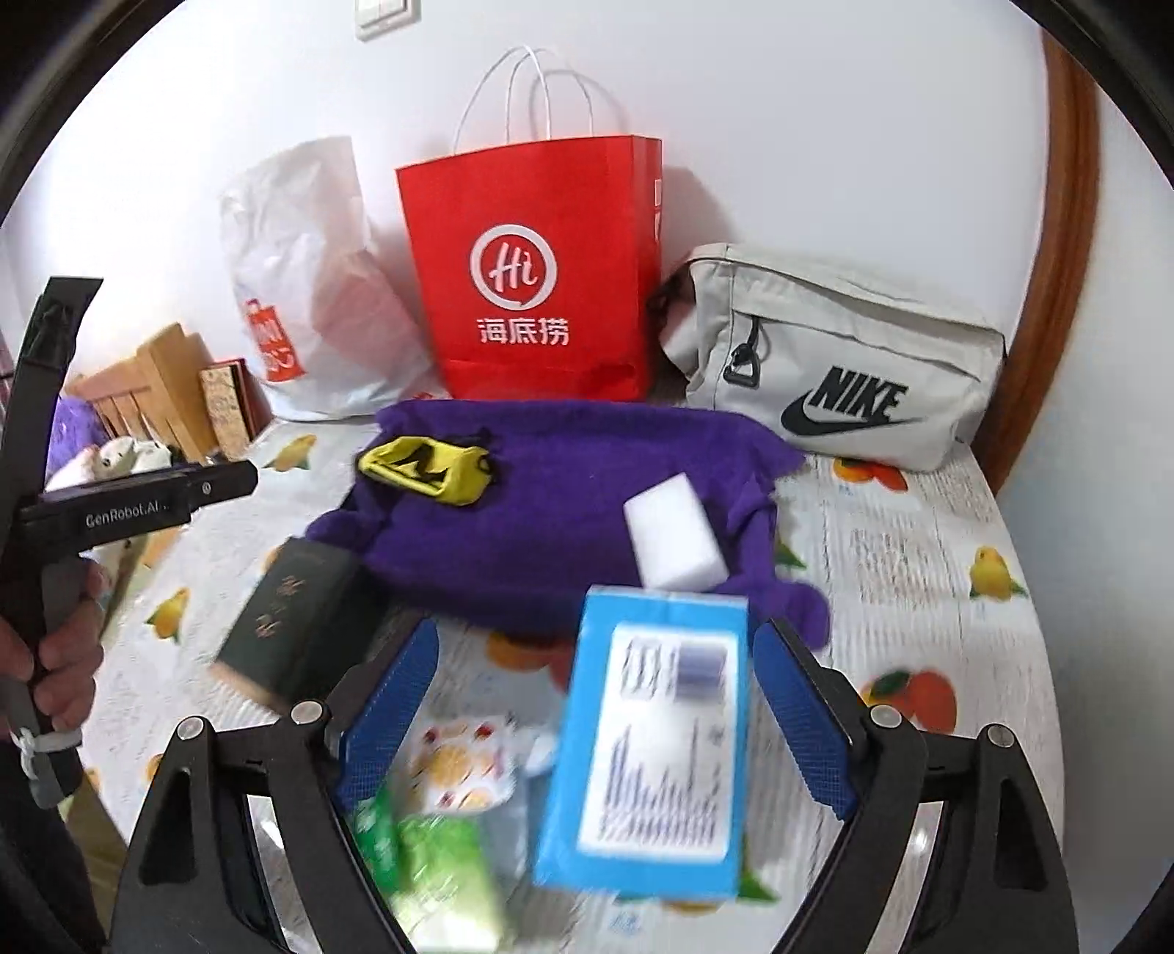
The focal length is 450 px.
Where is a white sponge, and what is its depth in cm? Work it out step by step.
Pixel: (670, 531)
Opposite edges: (635, 555), (710, 525)
Size in the image = √((710 − 635)² + (555 − 525)²) = 81 px
True size ≈ 5.2 cm
Distance from the camera = focal length × true size ÷ size in the image = 450 × 5.2 ÷ 81 = 28.9 cm
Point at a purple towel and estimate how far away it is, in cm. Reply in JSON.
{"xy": [515, 561], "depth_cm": 32.5}
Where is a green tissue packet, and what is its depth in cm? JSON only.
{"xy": [446, 846], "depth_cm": 15.3}
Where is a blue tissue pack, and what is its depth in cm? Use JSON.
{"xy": [646, 806], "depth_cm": 16.1}
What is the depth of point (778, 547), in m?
0.332
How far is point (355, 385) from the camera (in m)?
0.435
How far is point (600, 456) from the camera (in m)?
0.404
